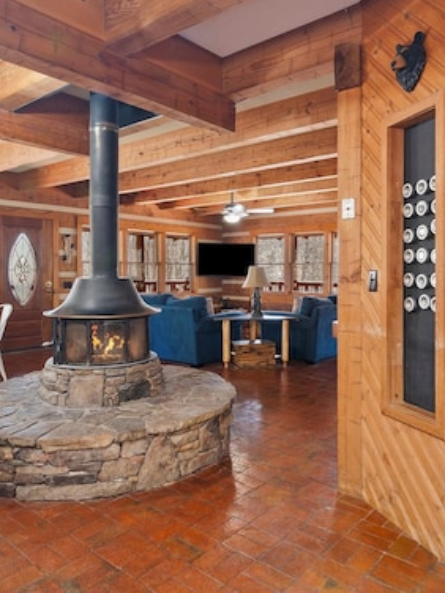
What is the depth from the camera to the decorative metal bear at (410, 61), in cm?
215.8
